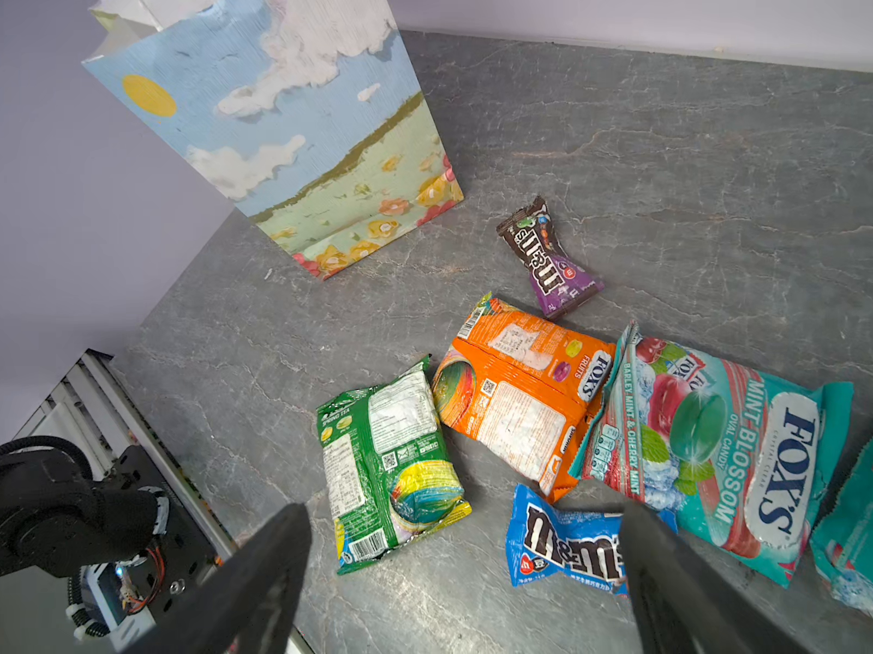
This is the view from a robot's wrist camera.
Give me the side offset to the green packet at pixel (394,486), measured from the fingertips. Report lengths in inches.
Answer: From here, 2.3 inches to the left.
How far is it from the fingertips to the orange pouch at pixel (521,375) in inches?
Answer: It measures 8.7 inches.
Along the direction of approach, how far does the green packet at pixel (394,486) lie ahead of the tips in inches?
Answer: The green packet at pixel (394,486) is 6.0 inches ahead.
